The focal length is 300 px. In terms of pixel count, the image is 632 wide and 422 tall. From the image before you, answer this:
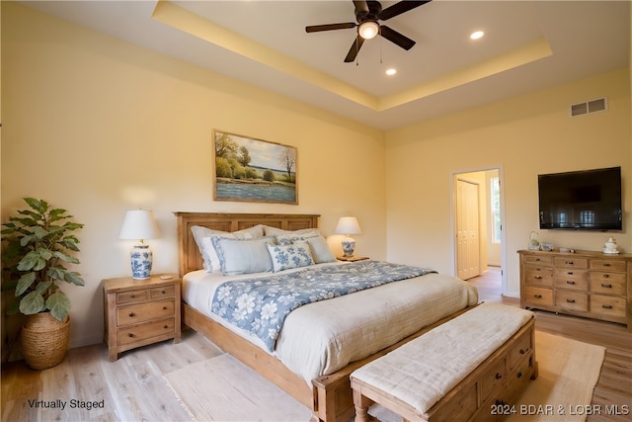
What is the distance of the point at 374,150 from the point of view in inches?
239

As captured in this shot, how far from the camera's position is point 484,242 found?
686cm

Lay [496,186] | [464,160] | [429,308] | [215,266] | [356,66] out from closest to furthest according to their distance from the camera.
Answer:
[429,308]
[215,266]
[356,66]
[464,160]
[496,186]

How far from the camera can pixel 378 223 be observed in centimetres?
607

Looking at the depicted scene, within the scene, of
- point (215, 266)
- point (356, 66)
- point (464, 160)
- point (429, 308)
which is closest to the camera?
point (429, 308)

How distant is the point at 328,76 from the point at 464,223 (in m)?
3.79

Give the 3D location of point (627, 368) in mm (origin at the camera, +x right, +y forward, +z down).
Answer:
(2530, 2447, 1275)

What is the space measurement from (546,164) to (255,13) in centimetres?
437

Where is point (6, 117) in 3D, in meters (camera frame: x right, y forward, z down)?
(-2.66, 2.59, -0.81)

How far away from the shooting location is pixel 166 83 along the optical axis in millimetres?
3445

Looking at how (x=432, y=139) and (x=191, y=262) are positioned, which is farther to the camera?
(x=432, y=139)

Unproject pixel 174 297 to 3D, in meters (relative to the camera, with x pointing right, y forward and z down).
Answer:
(-1.40, 2.97, 0.86)

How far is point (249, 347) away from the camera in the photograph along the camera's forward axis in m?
2.24

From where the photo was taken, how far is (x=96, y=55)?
3021mm

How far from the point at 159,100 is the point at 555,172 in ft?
17.3

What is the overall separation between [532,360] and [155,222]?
3.49 m

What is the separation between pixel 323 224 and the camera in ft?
16.7

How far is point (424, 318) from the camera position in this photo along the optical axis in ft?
7.72

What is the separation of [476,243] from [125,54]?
262 inches

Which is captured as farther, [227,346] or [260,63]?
[260,63]

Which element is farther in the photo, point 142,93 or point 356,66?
point 356,66

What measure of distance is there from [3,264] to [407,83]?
5.12m

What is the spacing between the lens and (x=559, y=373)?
2.39 m
